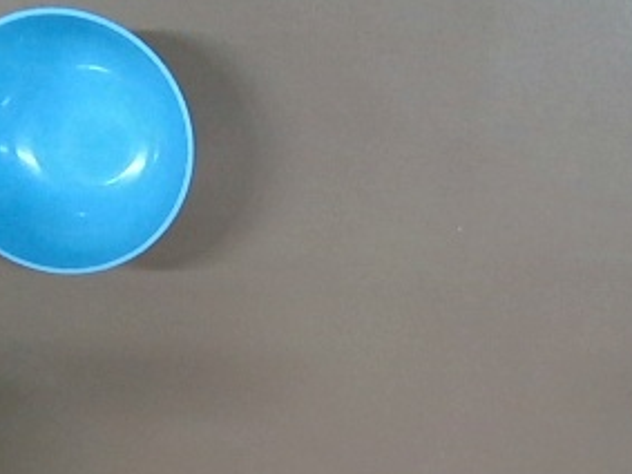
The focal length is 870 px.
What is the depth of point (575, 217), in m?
0.508
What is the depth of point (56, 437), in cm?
53.8
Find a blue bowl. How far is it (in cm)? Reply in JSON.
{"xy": [59, 133], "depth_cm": 48.3}
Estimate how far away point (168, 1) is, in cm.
47.8
